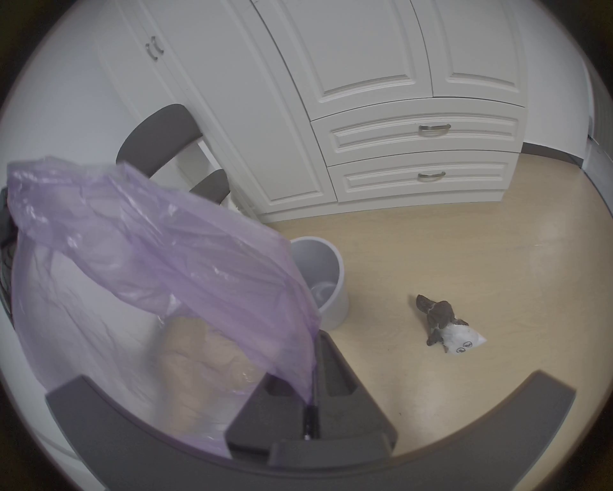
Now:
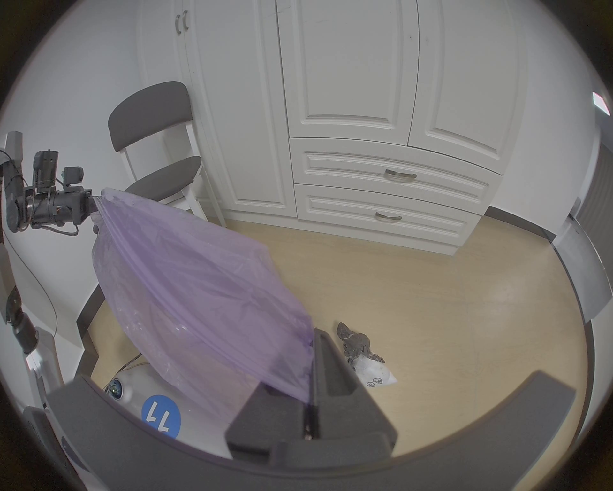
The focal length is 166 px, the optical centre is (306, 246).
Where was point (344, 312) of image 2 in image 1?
[415, 284]
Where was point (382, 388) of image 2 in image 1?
[472, 351]
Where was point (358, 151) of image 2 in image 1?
[385, 114]
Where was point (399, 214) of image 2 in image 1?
[441, 169]
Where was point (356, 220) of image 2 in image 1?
[399, 187]
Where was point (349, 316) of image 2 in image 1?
[422, 287]
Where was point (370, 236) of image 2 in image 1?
[417, 200]
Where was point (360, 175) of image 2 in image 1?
[394, 138]
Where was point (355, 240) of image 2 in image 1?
[401, 208]
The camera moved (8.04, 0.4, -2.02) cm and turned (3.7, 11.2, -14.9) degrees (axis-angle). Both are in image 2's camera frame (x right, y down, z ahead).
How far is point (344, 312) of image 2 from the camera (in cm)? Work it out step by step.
Same point in image 1: (415, 284)
Lens distortion: too large to triangulate
Depth ~ 54.0 cm
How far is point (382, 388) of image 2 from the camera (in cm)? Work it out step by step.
Same point in image 1: (472, 351)
Lens distortion: too large to triangulate
Depth ~ 35.8 cm
